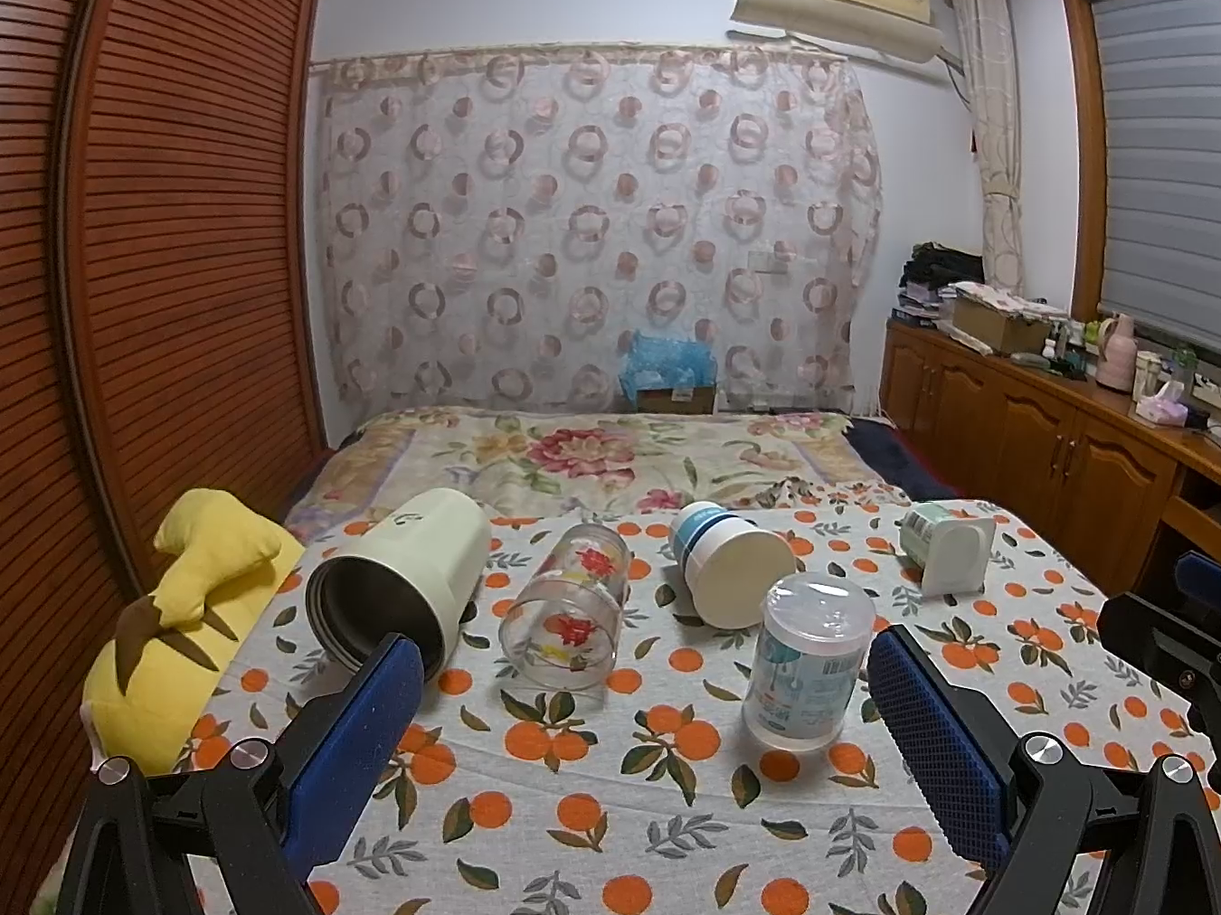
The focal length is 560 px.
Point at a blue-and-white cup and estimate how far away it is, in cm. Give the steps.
Pixel: (724, 571)
Edge pixels: (698, 617), (748, 520)
Apparent size = √((748 - 698)² + (617 - 520)²) = 109 px
True size ≈ 6.9 cm
Depth = focal length · true size / apparent size = 560 · 6.9 / 109 = 35.4 cm
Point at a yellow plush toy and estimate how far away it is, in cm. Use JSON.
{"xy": [183, 633], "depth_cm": 39.8}
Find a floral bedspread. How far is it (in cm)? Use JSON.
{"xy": [594, 461], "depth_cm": 128.9}
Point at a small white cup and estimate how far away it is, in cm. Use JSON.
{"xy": [949, 547], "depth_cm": 37.1}
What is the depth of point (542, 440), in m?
1.389
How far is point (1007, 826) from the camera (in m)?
0.054
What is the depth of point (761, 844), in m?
0.210
